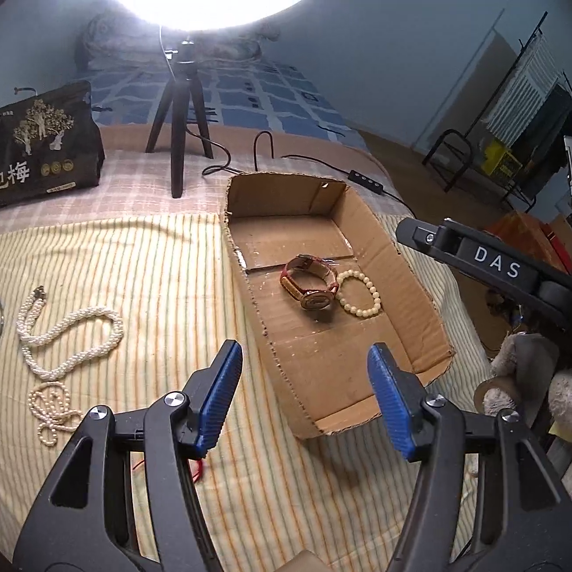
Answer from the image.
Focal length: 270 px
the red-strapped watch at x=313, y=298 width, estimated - 0.06 m.
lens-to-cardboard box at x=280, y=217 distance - 0.34 m.
